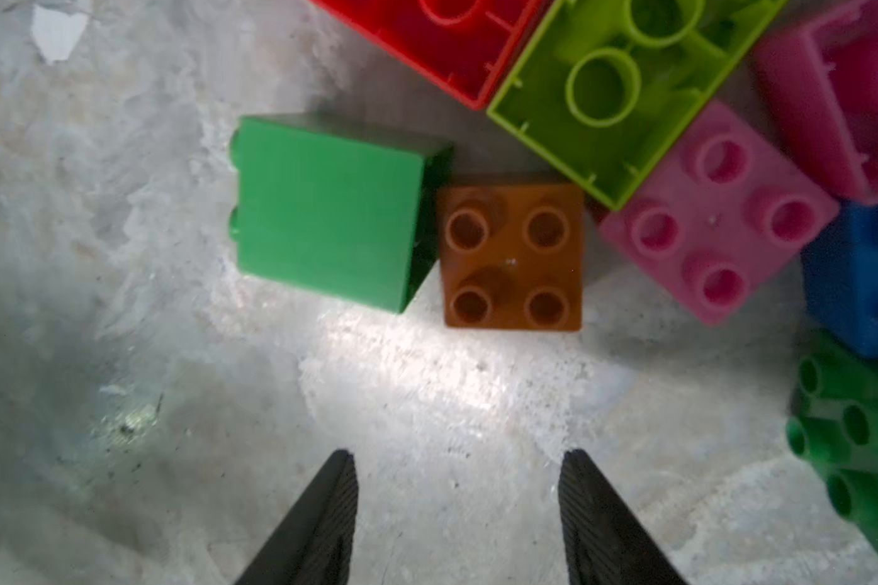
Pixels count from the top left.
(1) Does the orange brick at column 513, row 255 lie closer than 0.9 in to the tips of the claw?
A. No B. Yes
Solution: A. No
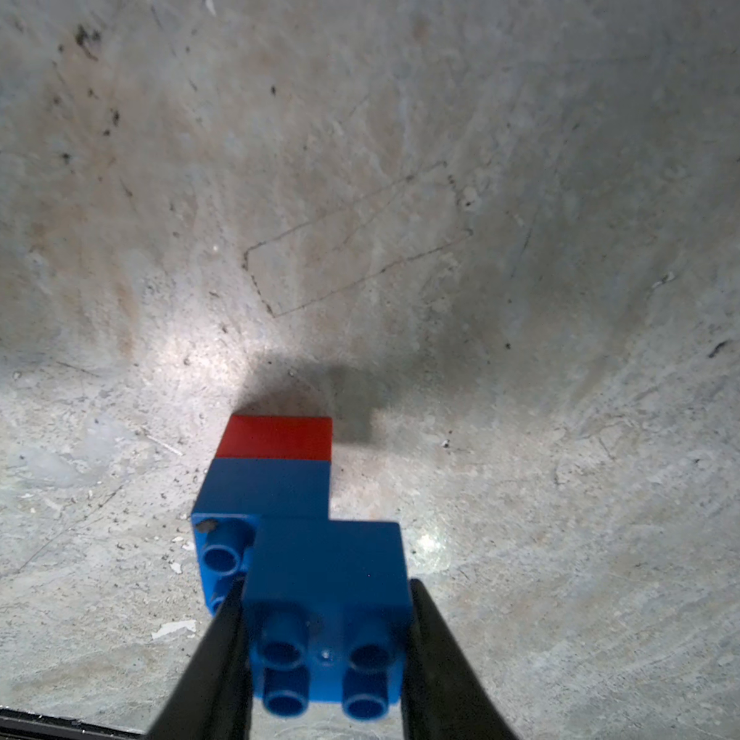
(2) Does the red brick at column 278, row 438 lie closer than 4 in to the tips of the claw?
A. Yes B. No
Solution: A. Yes
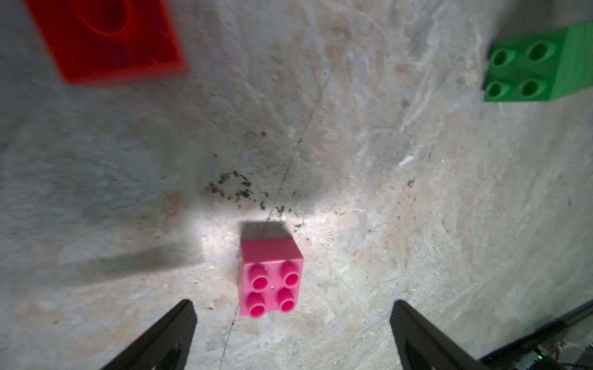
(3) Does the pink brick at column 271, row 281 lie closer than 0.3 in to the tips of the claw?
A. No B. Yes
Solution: A. No
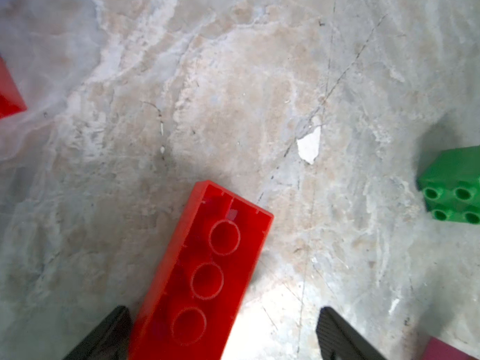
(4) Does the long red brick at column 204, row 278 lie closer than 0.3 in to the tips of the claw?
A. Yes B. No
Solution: B. No
